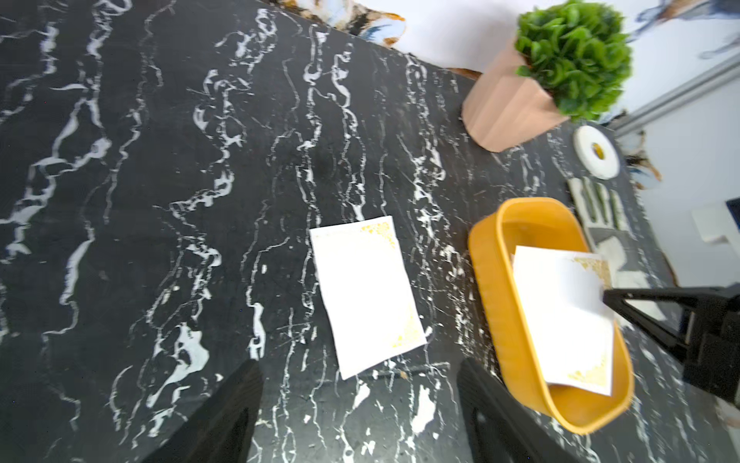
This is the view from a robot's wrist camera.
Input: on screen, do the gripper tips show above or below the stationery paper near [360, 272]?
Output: Below.
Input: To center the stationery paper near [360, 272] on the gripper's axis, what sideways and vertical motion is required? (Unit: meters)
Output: Left: 0.001 meters; down: 0.083 meters.
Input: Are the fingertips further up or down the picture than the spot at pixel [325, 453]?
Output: Up.
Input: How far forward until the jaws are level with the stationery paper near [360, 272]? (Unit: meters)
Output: About 0.171 meters.
